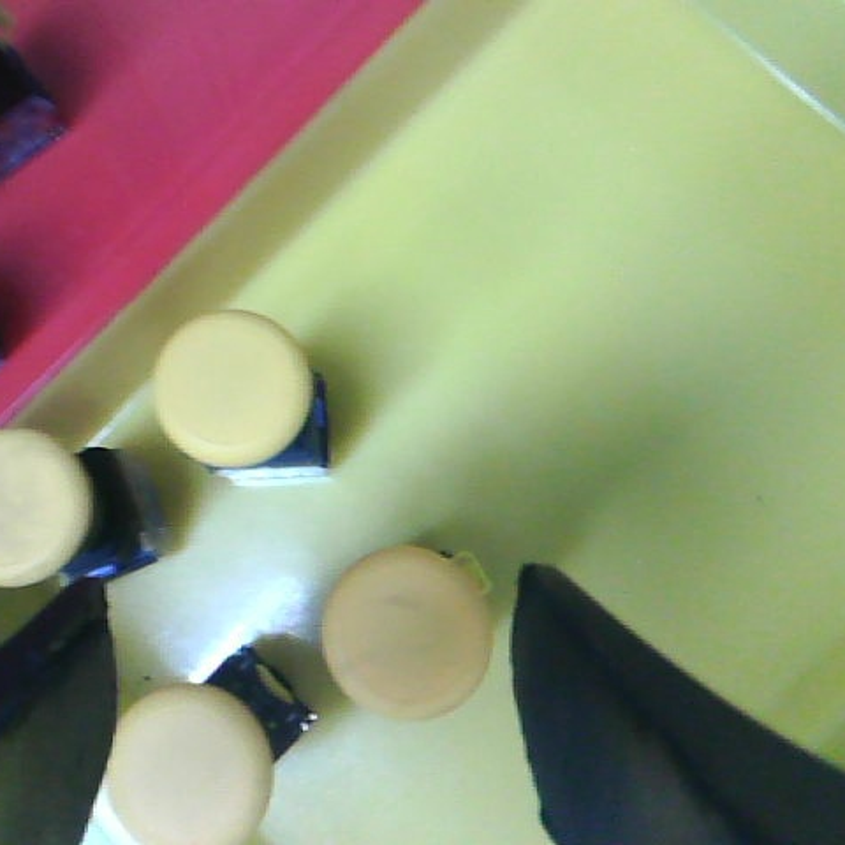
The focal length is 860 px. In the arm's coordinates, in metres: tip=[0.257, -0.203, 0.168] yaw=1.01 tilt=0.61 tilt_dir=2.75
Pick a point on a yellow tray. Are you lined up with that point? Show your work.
Yellow tray: pixel (631, 317)
Spot straight below the gripper: (366, 632)
Error right in the picture ≈ 0.079 m
Error up in the picture ≈ 0.094 m
Picture right, in the arm's axes = (cos(yaw), sin(yaw)) = (cos(1.01), sin(1.01)) = (0.532, 0.847)
Picture up, in the arm's axes = (-sin(yaw), cos(yaw)) = (-0.847, 0.532)
Move = error right * picture right + error up * picture up = 0.079 * (0.532, 0.847) + 0.094 * (-0.847, 0.532) = (-0.038, 0.117) m
Target = tip + move = (0.257, -0.203) + (-0.038, 0.117) = (0.219, -0.086) m
Distance to move = sqrt((-0.038)^2 + 0.117^2) = 0.123 m
Lined up (within 0.02 m)? 0.123 >= 0.02, so no
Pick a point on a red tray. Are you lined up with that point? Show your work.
Red tray: pixel (192, 106)
Spot straight below the gripper: (366, 632)
Error right in the picture ≈ -0.061 m
Error up in the picture ≈ 0.176 m
Picture right, in the arm's axes = (cos(yaw), sin(yaw)) = (cos(1.01), sin(1.01)) = (0.532, 0.847)
Picture up, in the arm's axes = (-sin(yaw), cos(yaw)) = (-0.847, 0.532)
Move = error right * picture right + error up * picture up = -0.061 * (0.532, 0.847) + 0.176 * (-0.847, 0.532) = (-0.182, 0.042) m
Target = tip + move = (0.257, -0.203) + (-0.182, 0.042) = (0.075, -0.161) m
Distance to move = sqrt((-0.182)^2 + 0.042^2) = 0.187 m
Lined up (within 0.02 m)? 0.187 >= 0.02, so no
